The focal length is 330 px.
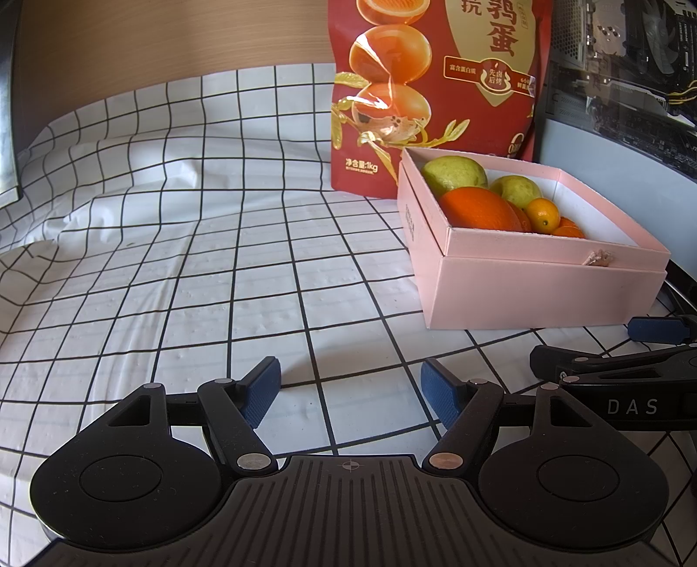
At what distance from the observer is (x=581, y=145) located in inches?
11.21

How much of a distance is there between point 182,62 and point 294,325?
36.1 cm

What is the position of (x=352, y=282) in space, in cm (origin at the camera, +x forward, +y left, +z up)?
(22.9, -0.3, 0.4)

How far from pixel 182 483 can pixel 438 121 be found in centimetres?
34.9

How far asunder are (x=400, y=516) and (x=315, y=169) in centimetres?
37.4

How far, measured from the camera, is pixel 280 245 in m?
0.274

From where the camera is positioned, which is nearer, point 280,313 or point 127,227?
point 280,313

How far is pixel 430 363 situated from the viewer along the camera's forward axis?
0.140m

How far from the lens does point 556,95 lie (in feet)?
1.108

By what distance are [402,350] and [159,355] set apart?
0.472ft

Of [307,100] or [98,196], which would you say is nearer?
[98,196]

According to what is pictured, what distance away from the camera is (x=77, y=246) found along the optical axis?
26.9cm

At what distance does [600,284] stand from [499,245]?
0.088 m

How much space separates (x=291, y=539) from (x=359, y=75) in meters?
0.369

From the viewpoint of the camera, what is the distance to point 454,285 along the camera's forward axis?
0.170m

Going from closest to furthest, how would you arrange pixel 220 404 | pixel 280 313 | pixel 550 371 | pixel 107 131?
pixel 220 404, pixel 550 371, pixel 280 313, pixel 107 131

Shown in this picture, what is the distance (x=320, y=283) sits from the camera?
229mm

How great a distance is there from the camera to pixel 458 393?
10.2cm

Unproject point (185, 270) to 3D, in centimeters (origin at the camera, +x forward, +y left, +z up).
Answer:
(24.3, 13.4, 1.5)

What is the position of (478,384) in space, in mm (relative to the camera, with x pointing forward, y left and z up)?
(98, -43, -32)

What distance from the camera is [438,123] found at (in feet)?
0.982

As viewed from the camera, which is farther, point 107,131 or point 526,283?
point 107,131

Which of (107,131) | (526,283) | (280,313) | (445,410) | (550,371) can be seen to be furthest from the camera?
(107,131)
